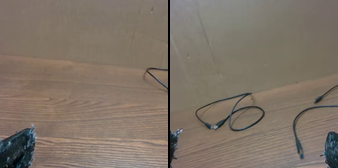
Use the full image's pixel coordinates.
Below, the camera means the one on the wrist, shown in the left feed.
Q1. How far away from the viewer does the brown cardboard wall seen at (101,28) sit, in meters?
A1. 0.557m

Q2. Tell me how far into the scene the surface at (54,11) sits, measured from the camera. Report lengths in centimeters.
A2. 54.6cm

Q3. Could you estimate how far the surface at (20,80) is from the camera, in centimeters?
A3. 47.5cm

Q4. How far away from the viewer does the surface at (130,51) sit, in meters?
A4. 0.589m

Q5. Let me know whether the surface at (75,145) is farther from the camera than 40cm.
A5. Nope

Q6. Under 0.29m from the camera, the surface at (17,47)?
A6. Nope

